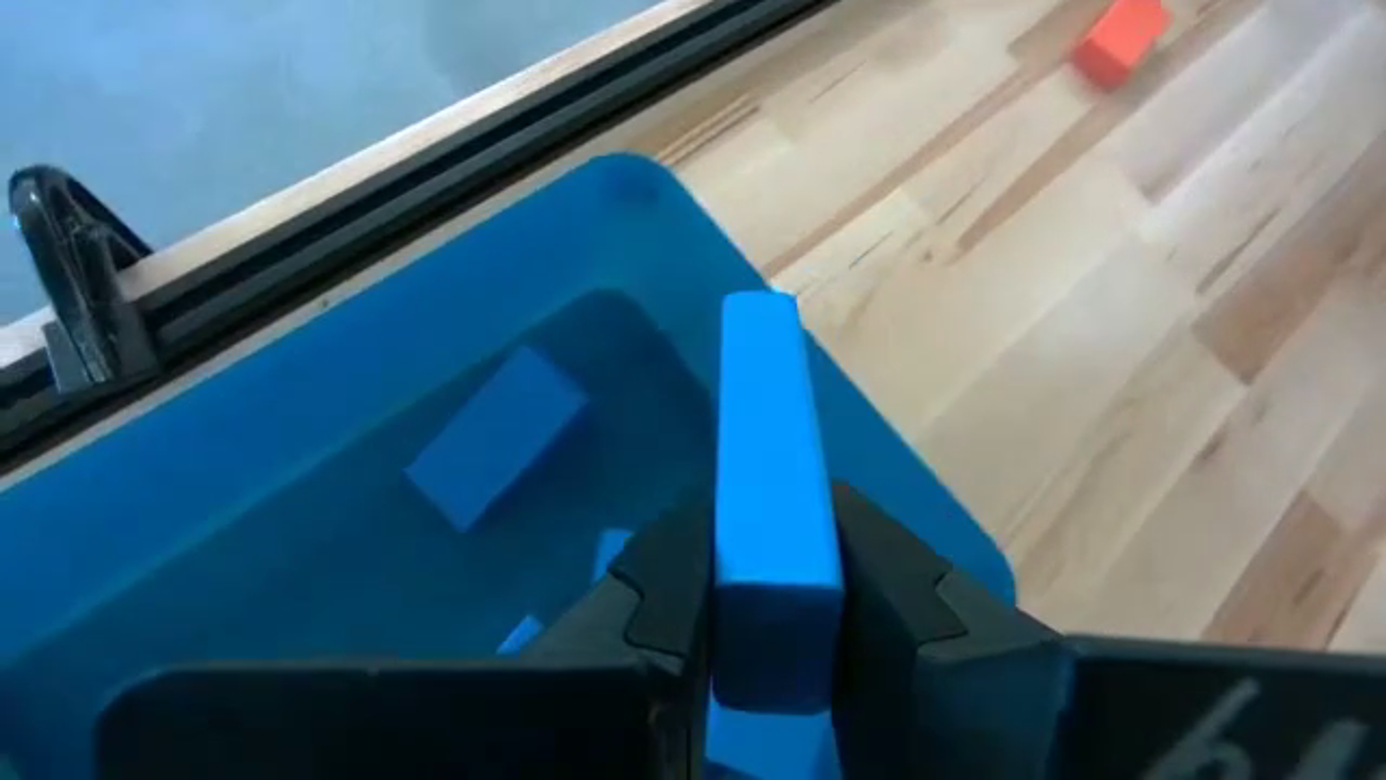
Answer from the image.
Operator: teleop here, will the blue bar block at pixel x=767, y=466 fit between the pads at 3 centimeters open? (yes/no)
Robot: Yes
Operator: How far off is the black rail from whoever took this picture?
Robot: 27.1 centimeters
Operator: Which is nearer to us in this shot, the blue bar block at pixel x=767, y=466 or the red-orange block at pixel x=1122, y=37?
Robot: The blue bar block
